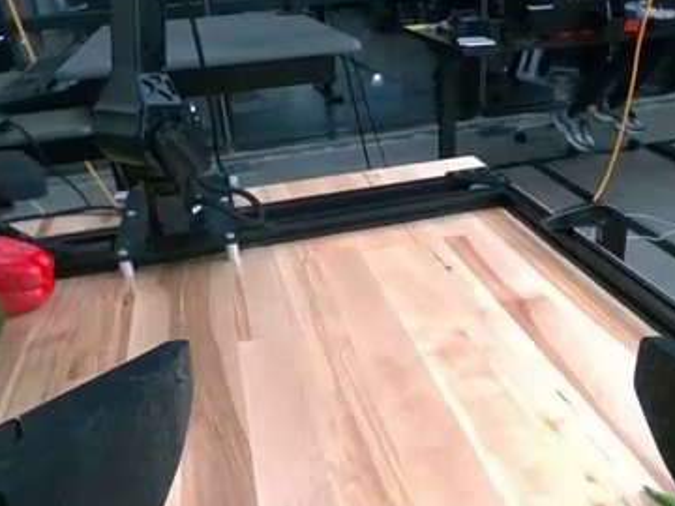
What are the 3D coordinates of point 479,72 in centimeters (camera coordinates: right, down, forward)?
(81.9, -104.4, 347.6)

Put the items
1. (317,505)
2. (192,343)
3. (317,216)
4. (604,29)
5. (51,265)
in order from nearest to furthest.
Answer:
(317,505)
(192,343)
(51,265)
(317,216)
(604,29)

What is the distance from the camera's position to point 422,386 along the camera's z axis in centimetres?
42.9

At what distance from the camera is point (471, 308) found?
51.5 centimetres

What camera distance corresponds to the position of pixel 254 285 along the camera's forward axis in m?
0.580

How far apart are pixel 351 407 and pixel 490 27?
88.70 inches

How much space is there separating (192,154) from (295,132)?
3112mm

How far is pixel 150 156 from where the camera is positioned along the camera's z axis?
0.578 m

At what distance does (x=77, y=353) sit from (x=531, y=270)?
0.403m

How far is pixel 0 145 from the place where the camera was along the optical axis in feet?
2.886

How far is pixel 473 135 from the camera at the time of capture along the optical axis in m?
3.474

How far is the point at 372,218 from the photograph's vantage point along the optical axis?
0.678 meters

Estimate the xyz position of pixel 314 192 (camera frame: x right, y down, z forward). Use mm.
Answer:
(-28, -76, 761)

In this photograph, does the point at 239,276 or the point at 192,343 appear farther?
the point at 239,276

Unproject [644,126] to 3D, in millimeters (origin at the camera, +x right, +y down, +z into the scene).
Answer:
(1786, -738, 3449)

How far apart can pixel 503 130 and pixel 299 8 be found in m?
2.350

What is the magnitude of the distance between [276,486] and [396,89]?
3.516 metres

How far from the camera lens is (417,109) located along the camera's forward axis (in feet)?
12.168

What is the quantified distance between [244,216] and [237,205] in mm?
44

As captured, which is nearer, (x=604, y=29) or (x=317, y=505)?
(x=317, y=505)

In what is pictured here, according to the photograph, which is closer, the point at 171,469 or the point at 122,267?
the point at 171,469

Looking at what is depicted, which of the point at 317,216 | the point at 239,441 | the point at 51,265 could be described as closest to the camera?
the point at 239,441

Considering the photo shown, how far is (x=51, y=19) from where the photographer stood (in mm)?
3158
